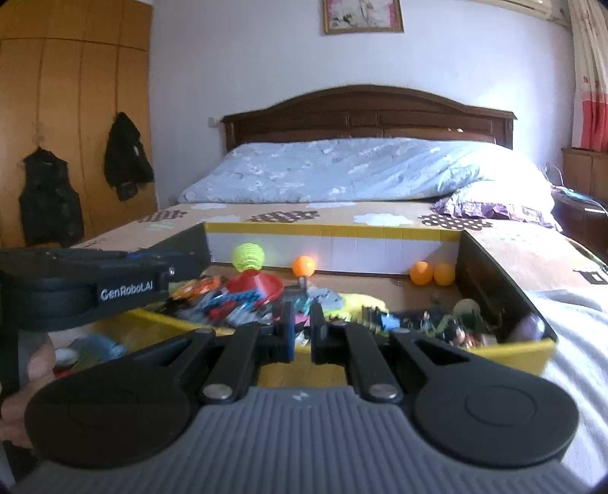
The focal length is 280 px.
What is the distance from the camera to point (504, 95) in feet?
4.528

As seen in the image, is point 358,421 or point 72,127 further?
point 72,127

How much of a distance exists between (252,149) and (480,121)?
4.980 feet

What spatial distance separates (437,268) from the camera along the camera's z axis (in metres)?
0.445

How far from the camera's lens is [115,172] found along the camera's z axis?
6.462 feet

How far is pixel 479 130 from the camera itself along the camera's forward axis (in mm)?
1507

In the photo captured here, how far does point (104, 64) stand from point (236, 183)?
72.45 inches

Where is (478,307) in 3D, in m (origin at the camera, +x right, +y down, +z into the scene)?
(0.230, 0.086, 0.309)

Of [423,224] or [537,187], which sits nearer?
[423,224]

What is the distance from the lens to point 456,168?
1.038 m

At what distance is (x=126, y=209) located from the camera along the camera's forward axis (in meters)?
2.190

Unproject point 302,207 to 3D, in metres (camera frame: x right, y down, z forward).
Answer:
(0.005, -0.135, 1.135)

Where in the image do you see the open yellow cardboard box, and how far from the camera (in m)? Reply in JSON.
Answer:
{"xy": [334, 230], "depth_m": 0.502}

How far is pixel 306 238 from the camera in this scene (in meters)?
0.518

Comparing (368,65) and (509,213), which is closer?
(509,213)

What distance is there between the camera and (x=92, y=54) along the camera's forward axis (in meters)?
1.483

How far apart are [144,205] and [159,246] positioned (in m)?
2.356

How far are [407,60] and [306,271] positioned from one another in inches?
70.92
